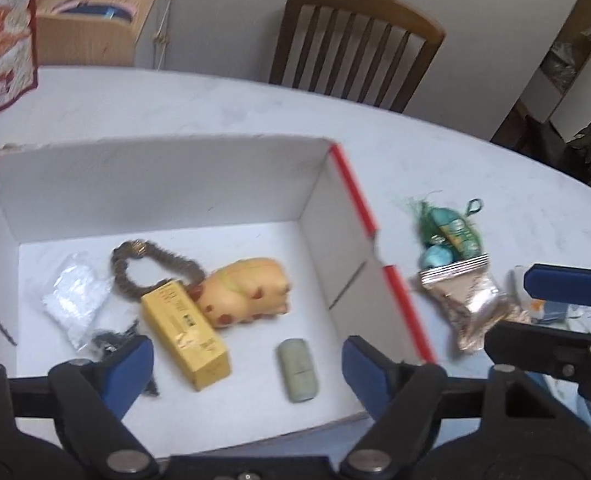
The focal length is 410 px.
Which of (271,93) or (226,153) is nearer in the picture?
(226,153)

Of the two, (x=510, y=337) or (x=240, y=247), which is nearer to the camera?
(x=510, y=337)

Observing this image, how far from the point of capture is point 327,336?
0.340m

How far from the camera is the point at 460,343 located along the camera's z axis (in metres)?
0.357

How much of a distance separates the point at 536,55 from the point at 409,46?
1.840 ft

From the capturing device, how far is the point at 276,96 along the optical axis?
53.0 cm

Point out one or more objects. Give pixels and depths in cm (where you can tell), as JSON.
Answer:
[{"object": "green keychain toy", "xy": [449, 228], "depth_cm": 41.5}, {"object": "clear bag", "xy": [76, 299]}, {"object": "wooden chair", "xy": [367, 5], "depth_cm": 92.9}, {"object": "red-edged white cardboard box", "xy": [347, 181], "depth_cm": 31.0}, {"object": "orange spotted toy", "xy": [246, 291], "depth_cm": 29.5}, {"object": "yellow pack", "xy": [185, 332], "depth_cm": 27.4}]

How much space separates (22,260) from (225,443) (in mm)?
227

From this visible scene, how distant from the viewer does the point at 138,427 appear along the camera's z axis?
251 millimetres

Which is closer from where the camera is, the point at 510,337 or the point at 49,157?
the point at 510,337

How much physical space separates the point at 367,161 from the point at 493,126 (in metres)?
1.213

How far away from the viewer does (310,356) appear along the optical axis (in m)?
0.310

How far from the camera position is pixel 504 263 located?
471 mm

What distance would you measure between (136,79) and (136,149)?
270 millimetres

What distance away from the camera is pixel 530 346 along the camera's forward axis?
12.7 cm

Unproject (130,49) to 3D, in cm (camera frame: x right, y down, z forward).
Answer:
(-21.7, -26.1, 48.0)

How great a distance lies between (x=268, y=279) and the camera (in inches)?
11.87

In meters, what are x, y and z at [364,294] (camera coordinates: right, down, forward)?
(0.051, 0.040, 0.299)
